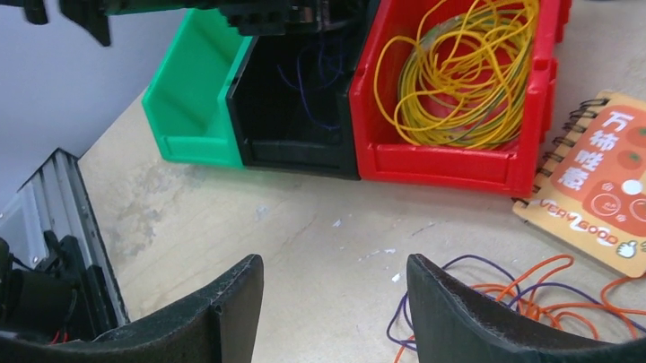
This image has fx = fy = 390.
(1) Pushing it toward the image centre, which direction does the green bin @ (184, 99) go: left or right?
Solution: right
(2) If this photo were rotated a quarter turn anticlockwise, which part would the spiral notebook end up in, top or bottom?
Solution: top
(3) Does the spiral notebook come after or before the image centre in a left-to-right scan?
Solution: after
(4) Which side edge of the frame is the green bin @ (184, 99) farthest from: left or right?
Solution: right
